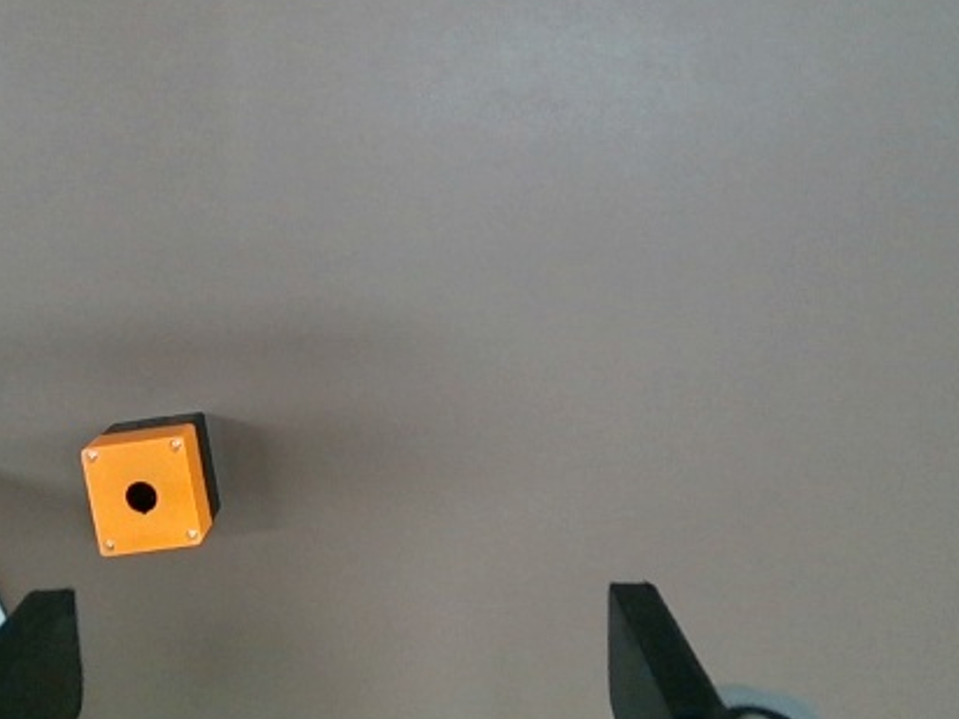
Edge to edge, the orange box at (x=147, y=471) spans 8 cm.
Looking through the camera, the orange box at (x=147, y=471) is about 60 cm away.
